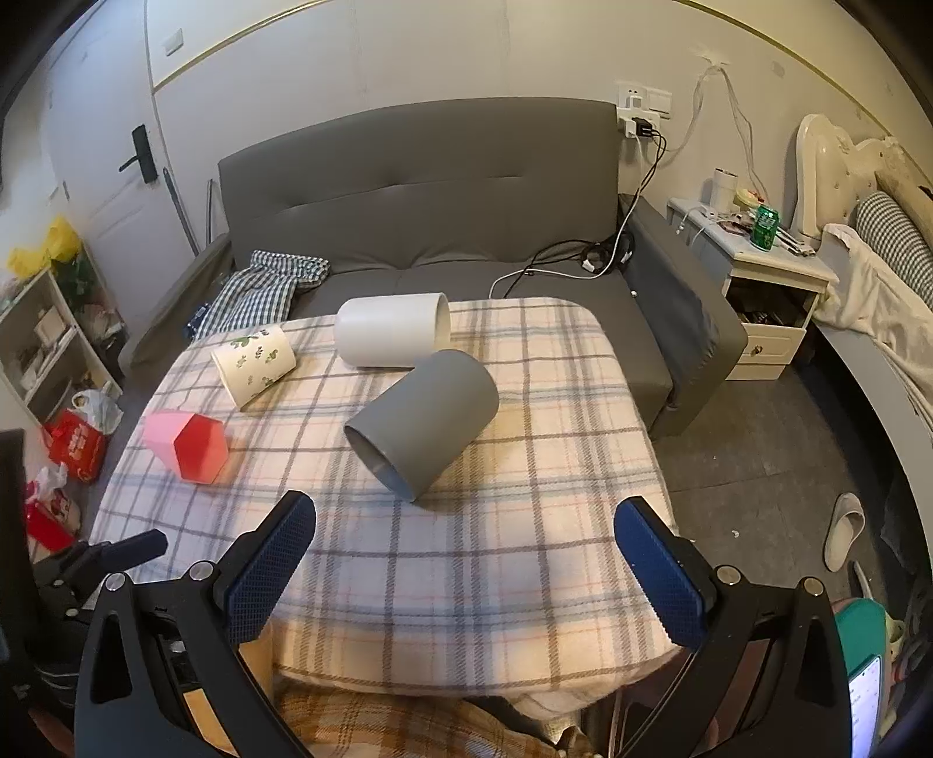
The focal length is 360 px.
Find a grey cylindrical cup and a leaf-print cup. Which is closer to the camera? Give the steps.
Grey cylindrical cup: at (423, 422), depth ≈ 22.7 cm
Leaf-print cup: at (254, 361), depth ≈ 31.1 cm
Depths: 22.7 < 31.1
Answer: grey cylindrical cup
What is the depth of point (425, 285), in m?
0.85
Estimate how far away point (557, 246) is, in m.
0.88
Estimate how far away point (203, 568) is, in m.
0.06
